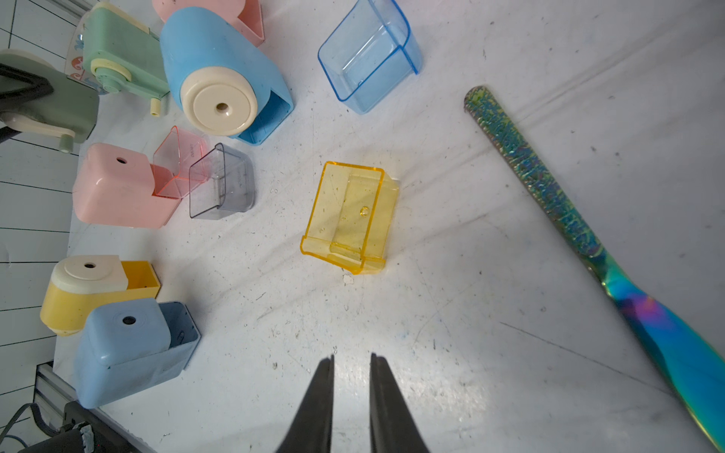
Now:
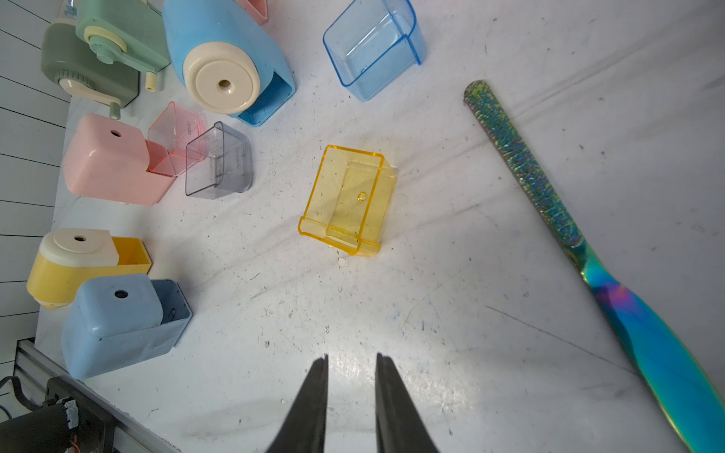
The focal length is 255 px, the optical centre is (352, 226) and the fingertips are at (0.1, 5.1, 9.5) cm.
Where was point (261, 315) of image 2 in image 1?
[268, 336]
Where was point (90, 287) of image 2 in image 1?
[98, 315]
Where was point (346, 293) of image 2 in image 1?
[352, 311]
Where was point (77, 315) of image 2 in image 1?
[86, 343]
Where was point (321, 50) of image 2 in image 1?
[317, 66]
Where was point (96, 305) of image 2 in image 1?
[105, 334]
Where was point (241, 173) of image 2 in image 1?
[243, 192]
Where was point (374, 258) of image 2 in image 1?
[380, 274]
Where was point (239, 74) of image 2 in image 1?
[235, 96]
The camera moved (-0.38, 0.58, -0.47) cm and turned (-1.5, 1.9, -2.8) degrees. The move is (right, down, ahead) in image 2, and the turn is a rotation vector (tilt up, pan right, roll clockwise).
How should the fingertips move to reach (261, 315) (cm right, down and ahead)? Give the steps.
In image 1: (268, 336)
Lens distortion: small, but non-square pixels can throw off triangulation
Depth ≈ 22.1 cm
Right of the camera ≈ -7.9 cm
Down from the camera ≈ 7.2 cm
Offset = (right, down, depth) − fingertips = (-7.9, 7.2, 22.1) − (0.1, 5.1, 9.5) = (-8.0, 2.1, 12.6) cm
Would closing now pinch that exact spot? no
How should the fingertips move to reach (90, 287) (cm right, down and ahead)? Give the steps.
In image 1: (98, 315)
Lens distortion: small
With the camera's turn undone = (98, 315) rotated by (1.5, -1.9, 2.8) degrees = (79, 298)
Disparity in x = 79 − 90 = -11 px
Pixels from centre = 79 − 352 = -273 px
Depth = (focal length × move right − pixels from centre × move ahead) / disparity = (255 × (-0.38) − (-273) × (-0.47)) / (-11) = (-96.9 − 128.31) / (-11) = -225.21 / (-11) = 20.5 cm
Right of the camera ≈ -21.2 cm
Down from the camera ≈ 4.6 cm
Offset = (right, down, depth) − fingertips = (-21.2, 4.6, 20.5) − (0.1, 5.1, 9.5) = (-21.3, -0.5, 11.0) cm
Would closing now pinch that exact spot? no
